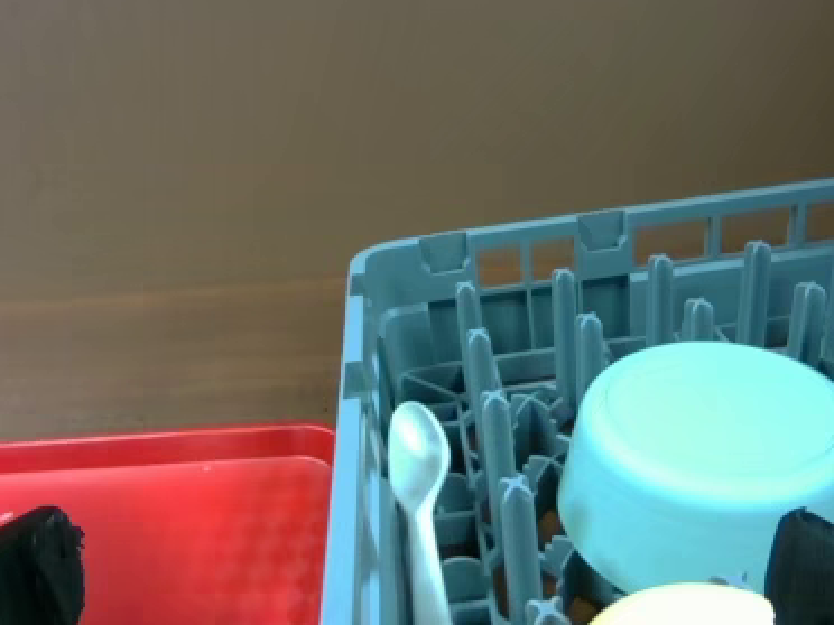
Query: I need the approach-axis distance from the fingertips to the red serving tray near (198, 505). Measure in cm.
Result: 23.4 cm.
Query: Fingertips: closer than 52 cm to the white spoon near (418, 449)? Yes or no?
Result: Yes.
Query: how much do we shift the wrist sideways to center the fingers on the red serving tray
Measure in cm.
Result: Left: 12.4 cm.
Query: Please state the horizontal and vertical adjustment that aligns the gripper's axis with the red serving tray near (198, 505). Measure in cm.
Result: Left: 12.4 cm / down: 20.5 cm.
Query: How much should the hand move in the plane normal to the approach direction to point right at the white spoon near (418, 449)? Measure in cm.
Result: Left: 0.4 cm / down: 13.4 cm.
